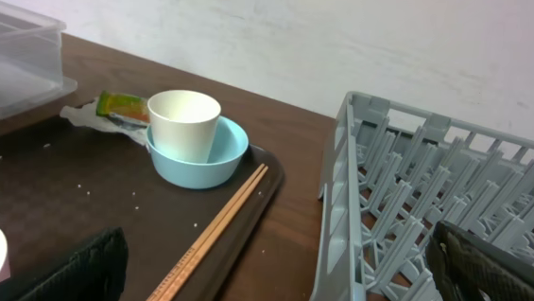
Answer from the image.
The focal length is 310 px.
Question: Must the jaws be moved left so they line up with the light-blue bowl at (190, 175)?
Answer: Yes

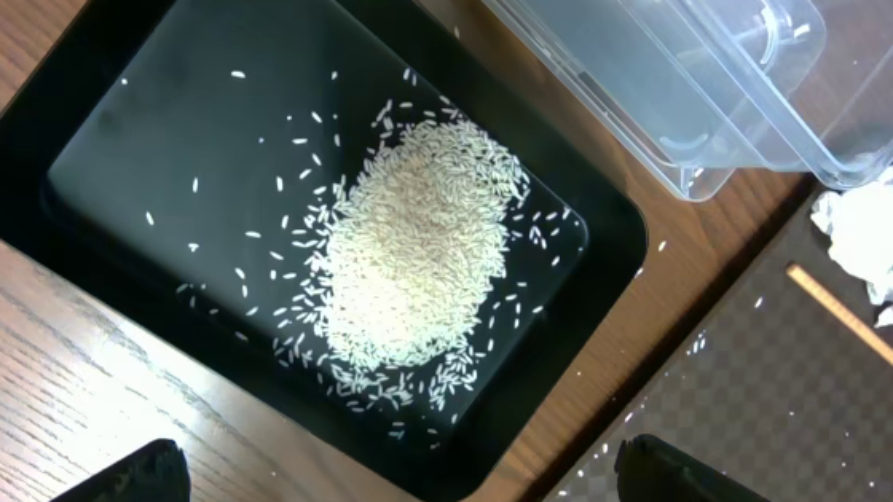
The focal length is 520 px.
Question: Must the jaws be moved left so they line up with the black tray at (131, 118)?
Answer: Yes

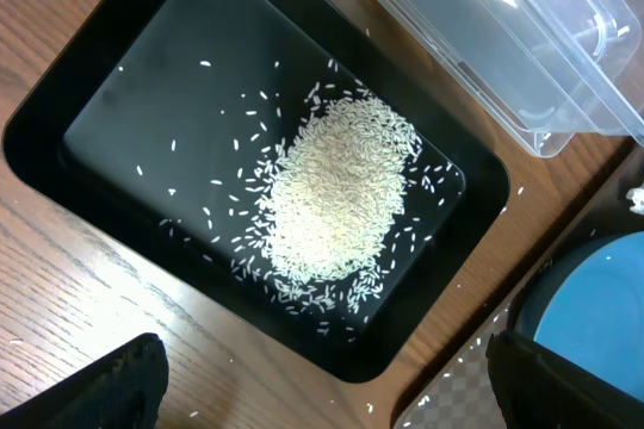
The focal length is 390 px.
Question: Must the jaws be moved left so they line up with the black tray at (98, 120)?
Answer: Yes

